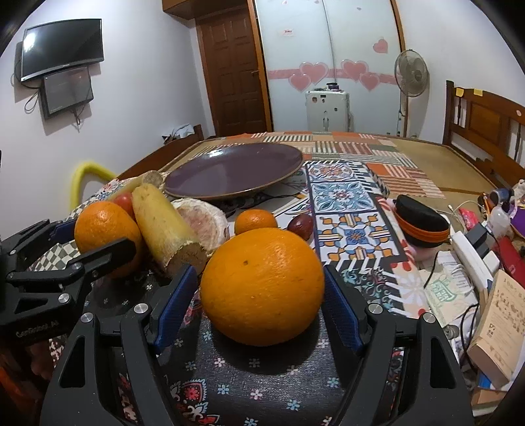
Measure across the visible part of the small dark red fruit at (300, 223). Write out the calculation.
Physical size ≈ 1.9 cm
Opposite edges: (293, 219), (313, 231)
Size in the image = sqrt((313 - 293)^2 + (231 - 219)^2) = 23 px
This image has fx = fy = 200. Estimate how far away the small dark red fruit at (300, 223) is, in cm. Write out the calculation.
Distance = focal length * physical size / size in the image = 200 * 1.9 / 23 = 16.5 cm
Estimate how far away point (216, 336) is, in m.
0.103
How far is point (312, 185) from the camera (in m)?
0.240
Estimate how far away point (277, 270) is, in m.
0.081
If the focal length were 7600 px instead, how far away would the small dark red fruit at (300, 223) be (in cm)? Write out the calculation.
Distance = focal length * physical size / size in the image = 7600 * 1.9 / 23 = 627.8 cm
